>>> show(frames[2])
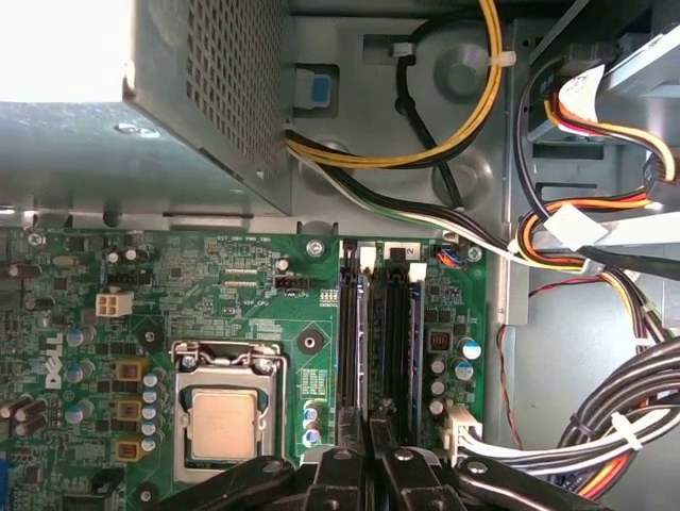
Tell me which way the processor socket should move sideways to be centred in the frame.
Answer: right
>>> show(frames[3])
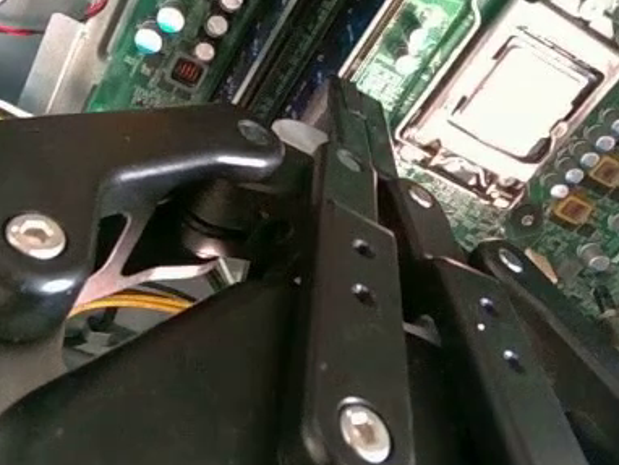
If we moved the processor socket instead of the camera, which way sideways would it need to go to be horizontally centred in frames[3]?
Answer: left
